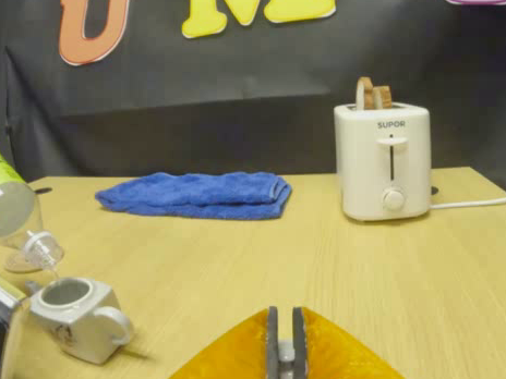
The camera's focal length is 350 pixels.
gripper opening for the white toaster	0.12 metres
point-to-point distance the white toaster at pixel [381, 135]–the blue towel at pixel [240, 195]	0.25 metres
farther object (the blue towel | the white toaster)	the blue towel
